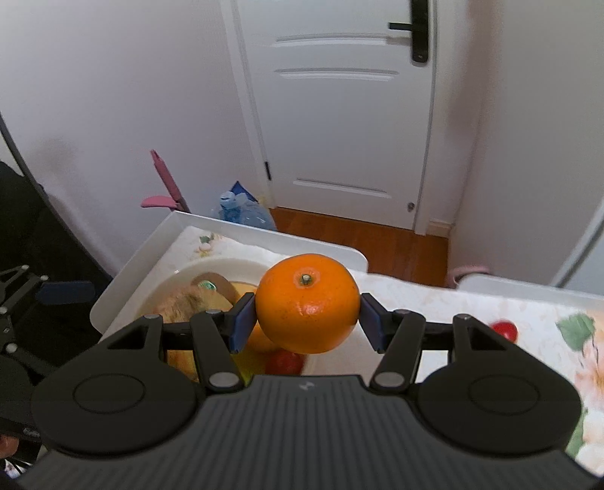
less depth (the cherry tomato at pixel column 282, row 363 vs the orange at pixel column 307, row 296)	The orange.
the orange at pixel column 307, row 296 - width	4.8 centimeters.
